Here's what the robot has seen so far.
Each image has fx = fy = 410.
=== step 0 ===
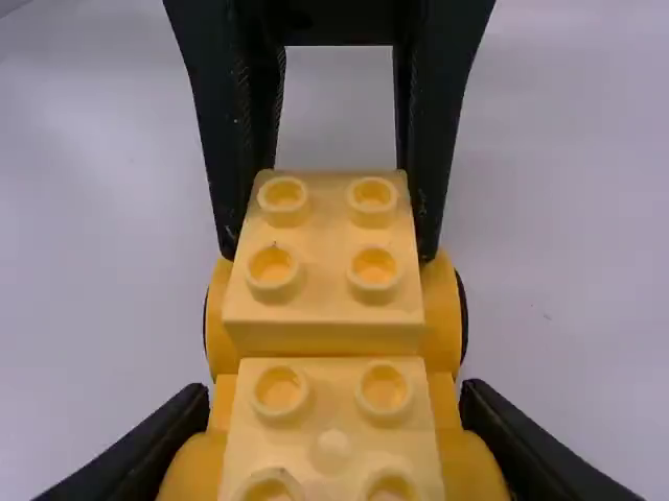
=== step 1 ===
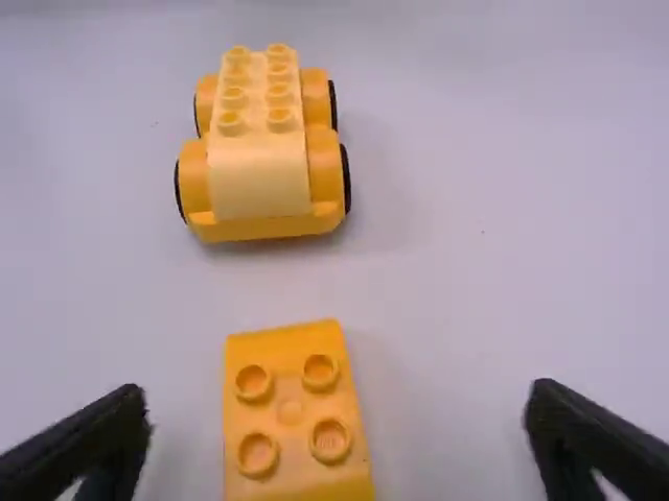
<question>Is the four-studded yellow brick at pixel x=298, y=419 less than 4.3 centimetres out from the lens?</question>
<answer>No.</answer>
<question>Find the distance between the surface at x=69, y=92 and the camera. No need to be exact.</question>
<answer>Around 23 centimetres.</answer>
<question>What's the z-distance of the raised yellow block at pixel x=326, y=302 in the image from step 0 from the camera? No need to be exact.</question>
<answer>Around 7 centimetres.</answer>
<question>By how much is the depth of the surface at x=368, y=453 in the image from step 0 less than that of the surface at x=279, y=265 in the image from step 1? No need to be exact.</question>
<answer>9 centimetres.</answer>
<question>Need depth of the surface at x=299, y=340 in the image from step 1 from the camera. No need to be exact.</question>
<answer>Around 11 centimetres.</answer>
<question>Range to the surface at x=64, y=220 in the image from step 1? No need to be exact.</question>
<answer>Around 17 centimetres.</answer>
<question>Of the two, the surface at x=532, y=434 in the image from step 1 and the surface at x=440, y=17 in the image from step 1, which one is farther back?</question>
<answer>The surface at x=440, y=17 in the image from step 1.</answer>
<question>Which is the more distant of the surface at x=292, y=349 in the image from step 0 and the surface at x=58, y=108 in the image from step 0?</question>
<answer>The surface at x=58, y=108 in the image from step 0.</answer>
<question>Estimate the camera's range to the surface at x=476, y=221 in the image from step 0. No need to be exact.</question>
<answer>Around 15 centimetres.</answer>
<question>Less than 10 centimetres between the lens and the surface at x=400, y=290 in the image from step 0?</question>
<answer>Yes.</answer>
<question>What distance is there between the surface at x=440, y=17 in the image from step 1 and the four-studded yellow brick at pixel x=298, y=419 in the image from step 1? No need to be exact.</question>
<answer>Around 30 centimetres.</answer>
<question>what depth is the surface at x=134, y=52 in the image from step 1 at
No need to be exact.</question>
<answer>Around 26 centimetres.</answer>
